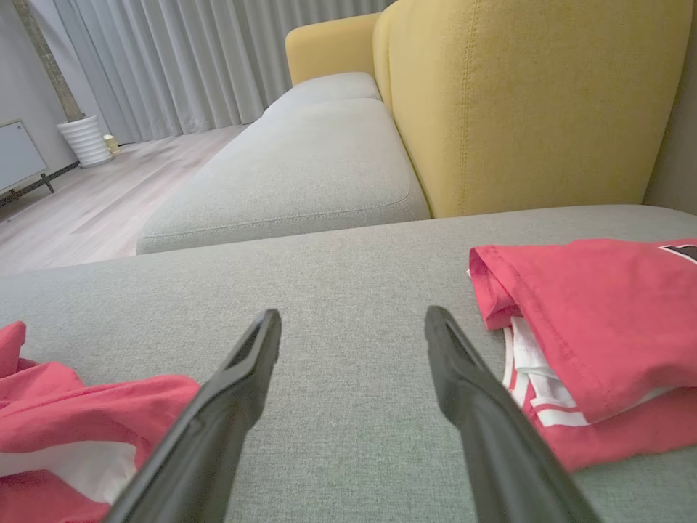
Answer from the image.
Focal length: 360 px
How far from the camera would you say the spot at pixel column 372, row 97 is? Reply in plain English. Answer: I'd say 5.4 feet.
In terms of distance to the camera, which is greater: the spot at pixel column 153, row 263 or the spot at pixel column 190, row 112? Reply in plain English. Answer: The spot at pixel column 190, row 112 lies farther out.
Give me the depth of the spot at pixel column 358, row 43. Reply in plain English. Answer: Approximately 8.3 feet.
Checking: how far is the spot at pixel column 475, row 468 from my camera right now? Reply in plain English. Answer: That's 0.2 feet.
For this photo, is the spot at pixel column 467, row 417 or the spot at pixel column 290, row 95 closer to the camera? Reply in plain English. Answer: The spot at pixel column 467, row 417, it seems.
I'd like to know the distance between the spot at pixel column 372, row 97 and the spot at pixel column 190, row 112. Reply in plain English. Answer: 9.1 feet
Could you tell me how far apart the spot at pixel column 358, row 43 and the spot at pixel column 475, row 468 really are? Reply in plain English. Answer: 9.5 feet
